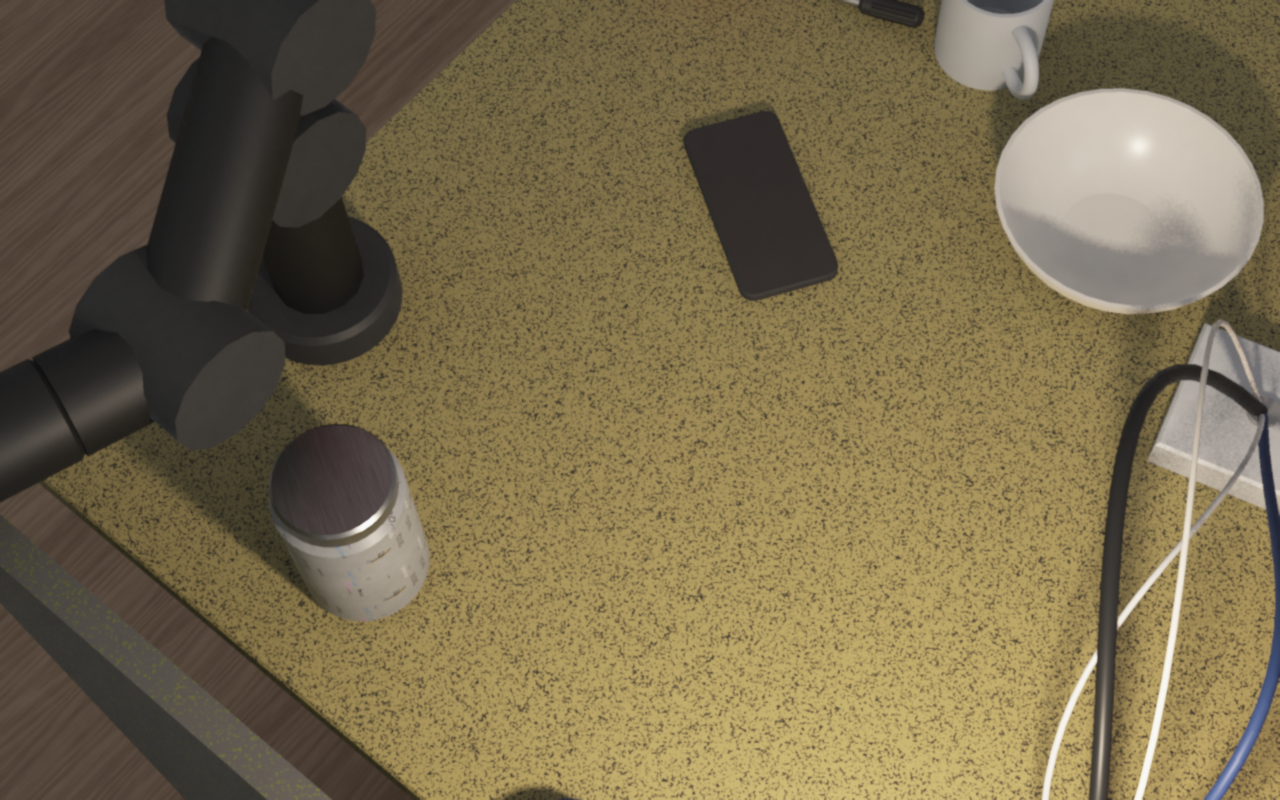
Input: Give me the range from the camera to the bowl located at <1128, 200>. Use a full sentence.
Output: The distance between the lens and the bowl located at <1128, 200> is 1.26 m.
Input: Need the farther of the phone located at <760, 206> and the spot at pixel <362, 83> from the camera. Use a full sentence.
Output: Of the two, the phone located at <760, 206> and the spot at pixel <362, 83>, the farther is the spot at pixel <362, 83>.
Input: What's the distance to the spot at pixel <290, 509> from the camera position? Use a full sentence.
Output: The z-distance from the camera to the spot at pixel <290, 509> is 1.03 m.
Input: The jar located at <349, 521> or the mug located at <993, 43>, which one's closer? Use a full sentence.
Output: When the mug located at <993, 43> and the jar located at <349, 521> are compared by distance to the camera, the closer is the jar.
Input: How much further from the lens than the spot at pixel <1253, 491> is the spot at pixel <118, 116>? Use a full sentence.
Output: The depth offset of the spot at pixel <118, 116> relative to the spot at pixel <1253, 491> is 1.25 m.
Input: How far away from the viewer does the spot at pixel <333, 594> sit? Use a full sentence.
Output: In camera coordinates, the spot at pixel <333, 594> has a depth of 1.09 m.
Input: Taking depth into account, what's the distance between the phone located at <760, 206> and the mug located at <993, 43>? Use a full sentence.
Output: The phone located at <760, 206> and the mug located at <993, 43> are 0.20 m apart.
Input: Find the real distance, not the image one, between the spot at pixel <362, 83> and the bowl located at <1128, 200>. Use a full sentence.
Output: The straight-line distance between the spot at pixel <362, 83> and the bowl located at <1128, 200> is 1.37 m.
